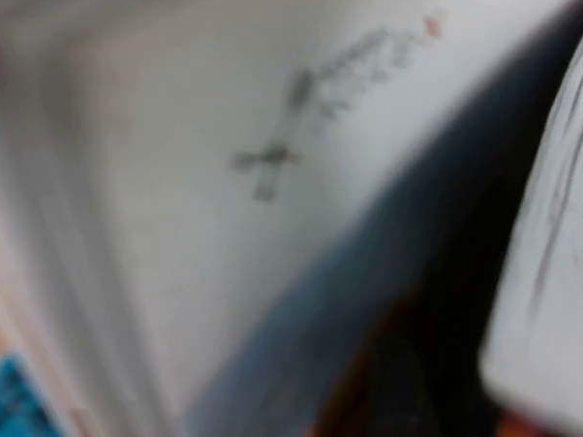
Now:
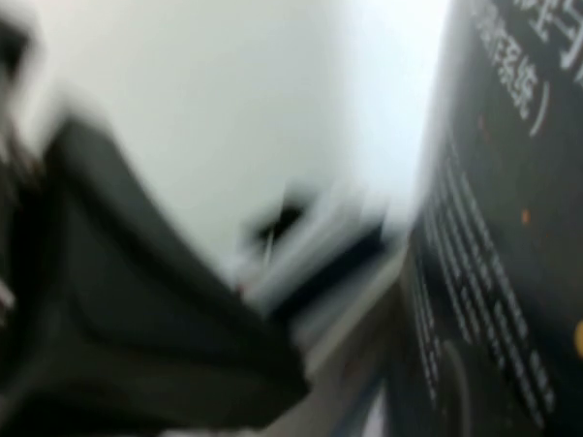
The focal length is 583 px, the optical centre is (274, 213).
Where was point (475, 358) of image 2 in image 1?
on the gripper
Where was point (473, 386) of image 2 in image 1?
on the gripper
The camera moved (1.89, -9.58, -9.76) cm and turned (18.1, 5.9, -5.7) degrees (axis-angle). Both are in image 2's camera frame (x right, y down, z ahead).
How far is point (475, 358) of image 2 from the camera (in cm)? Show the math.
Same point in image 1: it moves with the camera, so can't triangulate
Estimated depth ≈ 10.0 cm
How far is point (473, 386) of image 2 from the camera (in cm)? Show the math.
Same point in image 1: it moves with the camera, so can't triangulate
Estimated depth ≈ 9.0 cm
